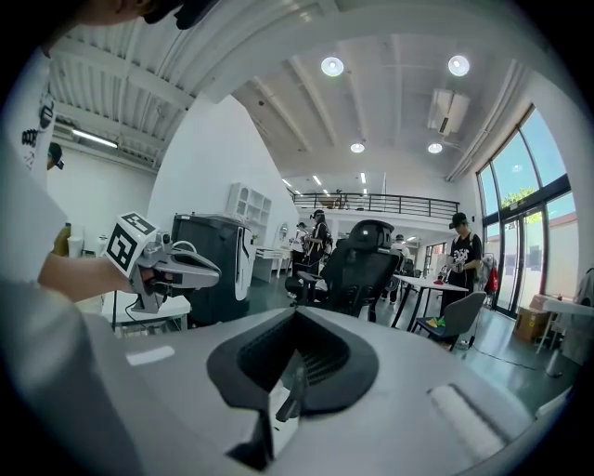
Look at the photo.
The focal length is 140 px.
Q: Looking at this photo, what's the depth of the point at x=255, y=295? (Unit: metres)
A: about 2.00 metres
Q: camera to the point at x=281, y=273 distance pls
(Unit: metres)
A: about 3.83 metres
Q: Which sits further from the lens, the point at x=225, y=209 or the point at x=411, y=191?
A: the point at x=411, y=191
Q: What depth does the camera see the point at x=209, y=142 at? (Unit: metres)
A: about 1.69 metres
